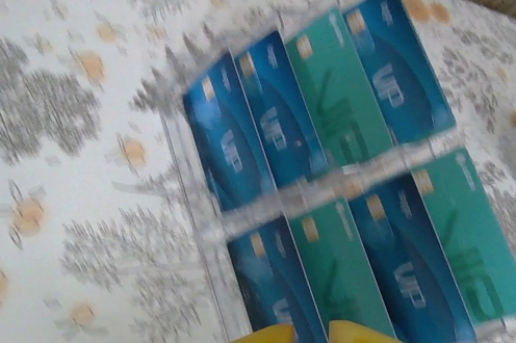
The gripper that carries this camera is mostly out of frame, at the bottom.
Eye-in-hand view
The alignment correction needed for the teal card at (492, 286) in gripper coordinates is 8.8 cm to the right and 5.3 cm down.
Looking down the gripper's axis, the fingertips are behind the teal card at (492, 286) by 8.7 cm.
